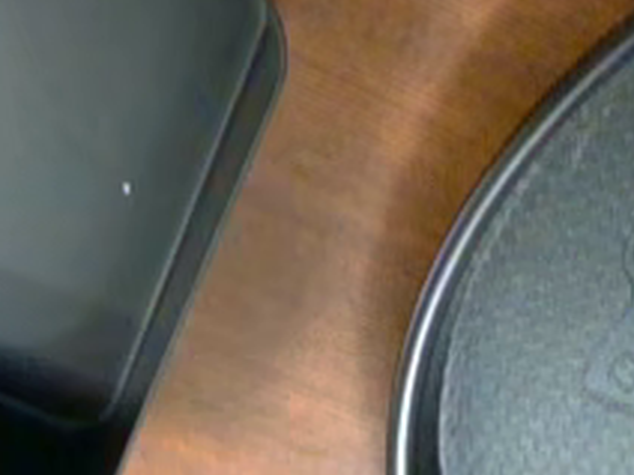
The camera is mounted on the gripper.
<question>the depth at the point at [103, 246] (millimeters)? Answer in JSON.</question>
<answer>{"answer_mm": 299}</answer>
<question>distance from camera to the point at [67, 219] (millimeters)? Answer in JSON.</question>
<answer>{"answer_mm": 296}</answer>
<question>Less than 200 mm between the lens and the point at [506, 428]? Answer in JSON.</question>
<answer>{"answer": false}</answer>
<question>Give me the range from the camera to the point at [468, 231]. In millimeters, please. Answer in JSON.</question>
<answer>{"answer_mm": 275}</answer>
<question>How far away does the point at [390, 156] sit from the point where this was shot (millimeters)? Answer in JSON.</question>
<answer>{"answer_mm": 281}</answer>
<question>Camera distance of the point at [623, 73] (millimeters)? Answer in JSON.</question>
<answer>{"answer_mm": 257}</answer>
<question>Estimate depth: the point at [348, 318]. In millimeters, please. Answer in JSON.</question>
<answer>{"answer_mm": 305}</answer>
